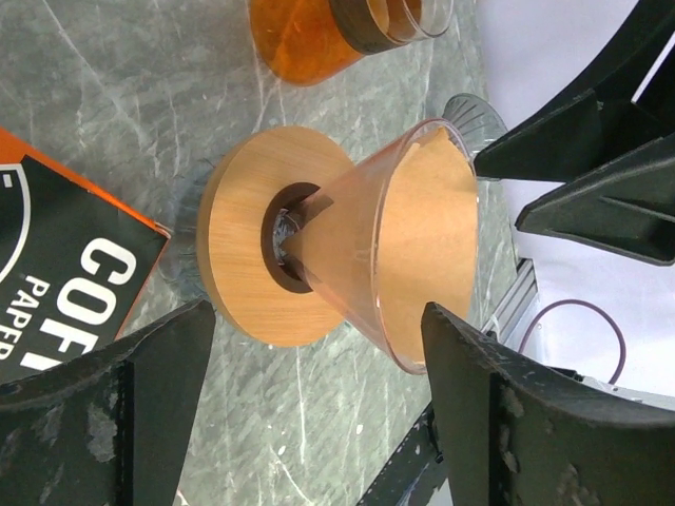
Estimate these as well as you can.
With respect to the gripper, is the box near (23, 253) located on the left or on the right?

Left

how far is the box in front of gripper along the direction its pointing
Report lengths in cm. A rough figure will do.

4 cm

